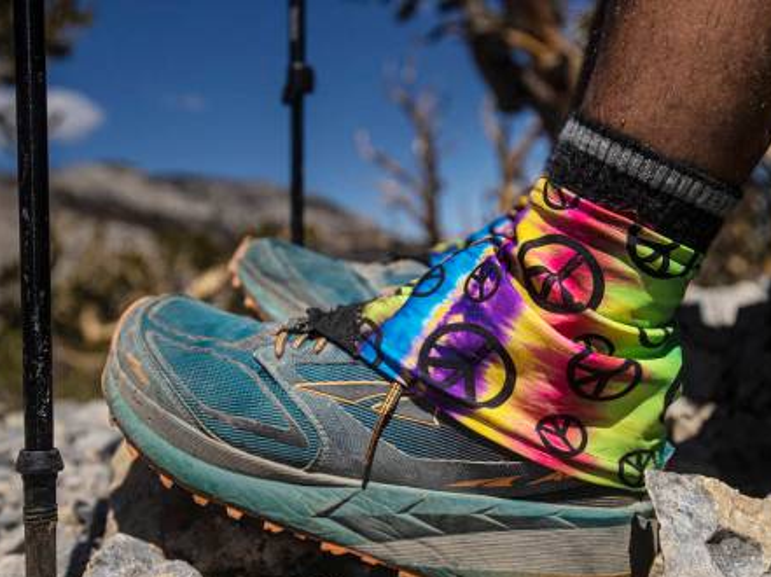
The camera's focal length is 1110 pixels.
What does the sock cuff at [640, 182] measure lengthwise? [mm] Answer: 87
Width of the tie-dye gaiter at [548, 336] please. [mm] Answer: 137
